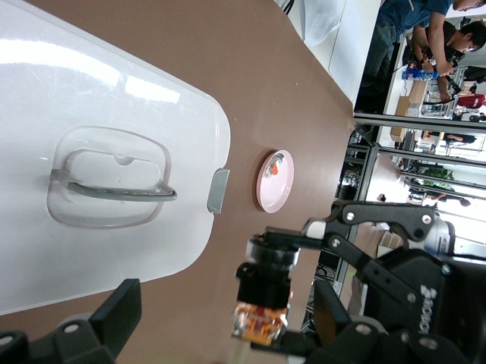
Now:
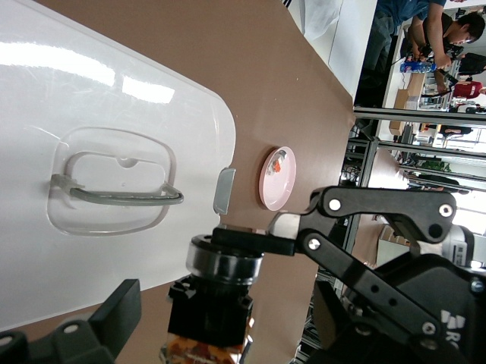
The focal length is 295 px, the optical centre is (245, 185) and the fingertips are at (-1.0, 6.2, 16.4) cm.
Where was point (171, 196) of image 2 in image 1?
[165, 193]
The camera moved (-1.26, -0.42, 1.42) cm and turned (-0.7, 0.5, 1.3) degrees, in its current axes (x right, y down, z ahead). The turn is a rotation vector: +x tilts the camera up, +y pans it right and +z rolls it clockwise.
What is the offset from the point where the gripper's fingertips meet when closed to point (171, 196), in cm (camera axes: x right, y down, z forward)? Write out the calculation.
Match in image 1: (165, 193)
Lens distortion: small
Without the rotation = (165, 193) rotated by (0.7, -0.5, -1.3) degrees = (162, 191)
Shift in x = 162 − 171 = -9 px, too small to triangulate
Estimated depth ≈ 29.3 cm
Right of the camera = (x − centre x) × depth ÷ focal length = (171 − 245) × 29.3 ÷ 295 = -7.3 cm
Down from the camera = (y − centre y) × depth ÷ focal length = (196 − 185) × 29.3 ÷ 295 = 1.1 cm
Offset = (right, down, depth) − fingertips = (-7.3, 1.1, 29.3) − (-1.0, 6.2, 16.4) = (-6.3, -5.1, 12.9) cm
Between the fingers? no
